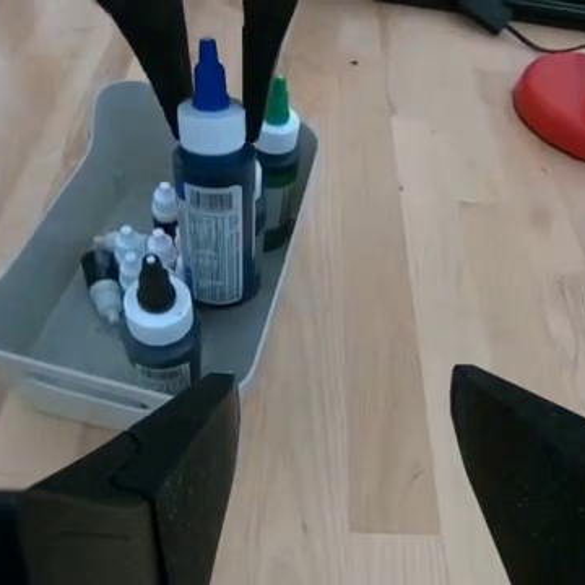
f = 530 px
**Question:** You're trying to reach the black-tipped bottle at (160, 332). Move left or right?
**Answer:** That's left.

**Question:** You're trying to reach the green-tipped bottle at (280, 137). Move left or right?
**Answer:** That's left.

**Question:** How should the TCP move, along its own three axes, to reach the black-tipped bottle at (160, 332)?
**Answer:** The TCP reaches the black-tipped bottle at (160, 332) after a tool-frame translation of 64 millimetres to the left, 30 millimetres down and 92 millimetres forward.

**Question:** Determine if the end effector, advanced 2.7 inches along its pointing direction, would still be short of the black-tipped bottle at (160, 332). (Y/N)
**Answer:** Y

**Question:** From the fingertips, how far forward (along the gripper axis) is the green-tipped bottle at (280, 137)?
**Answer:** Estimated 197 millimetres.

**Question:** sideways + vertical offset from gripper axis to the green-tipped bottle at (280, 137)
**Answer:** Move the gripper 20 millimetres to the left and 37 millimetres up.

